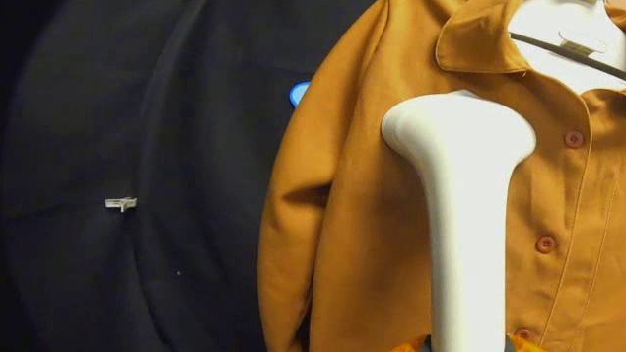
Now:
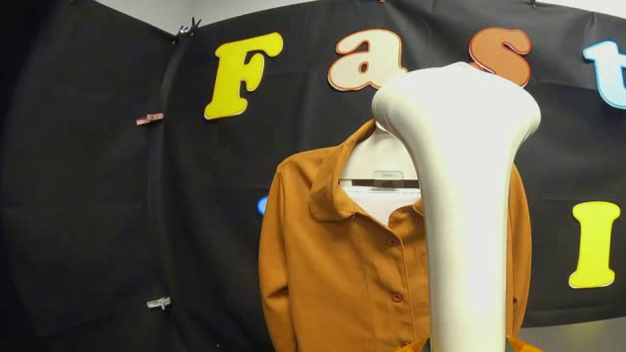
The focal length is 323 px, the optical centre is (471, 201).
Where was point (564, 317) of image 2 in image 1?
hidden
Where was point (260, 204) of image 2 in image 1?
[296, 89]
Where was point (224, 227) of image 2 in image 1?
[235, 117]
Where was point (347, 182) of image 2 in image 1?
[511, 35]
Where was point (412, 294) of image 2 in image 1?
[569, 245]
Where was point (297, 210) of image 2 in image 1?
[401, 48]
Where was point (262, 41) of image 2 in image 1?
out of view
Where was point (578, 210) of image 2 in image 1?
out of view
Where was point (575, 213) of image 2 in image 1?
out of view
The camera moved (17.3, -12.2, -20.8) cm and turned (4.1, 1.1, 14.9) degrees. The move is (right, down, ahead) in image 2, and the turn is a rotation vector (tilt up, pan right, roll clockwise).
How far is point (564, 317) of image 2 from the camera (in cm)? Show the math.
Same point in image 1: hidden, so can't triangulate
Estimated depth: about 95.9 cm
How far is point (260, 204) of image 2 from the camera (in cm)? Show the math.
Same point in image 1: (296, 89)
Lens distortion: too large to triangulate
Estimated depth: about 78.8 cm
